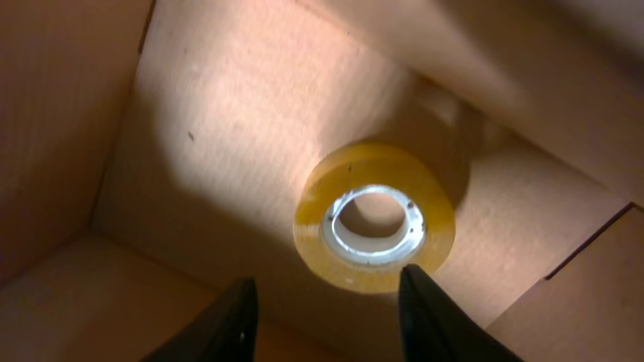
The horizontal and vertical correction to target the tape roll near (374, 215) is 0.02m right and 0.00m up.
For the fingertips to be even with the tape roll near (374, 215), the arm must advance 0.04m.
